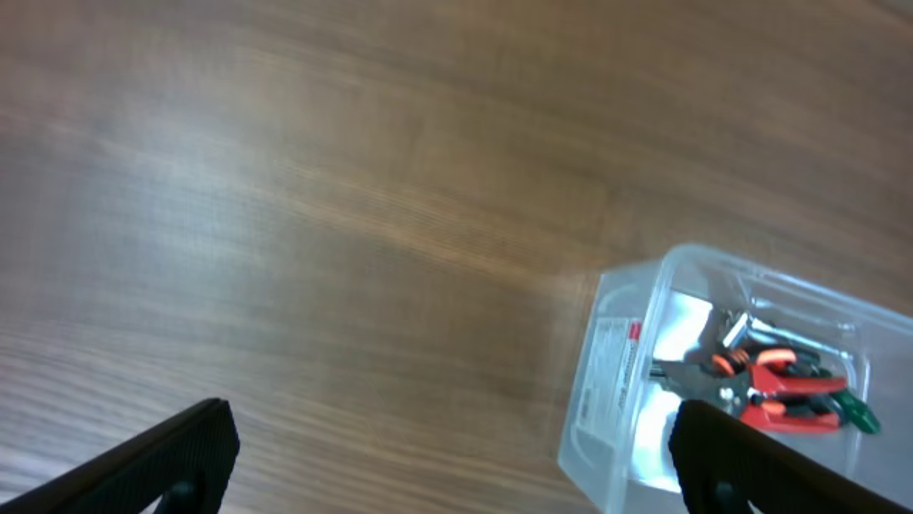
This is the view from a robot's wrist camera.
> How far off are the gripper fingertips from the container at (614, 386)?
22.6 cm
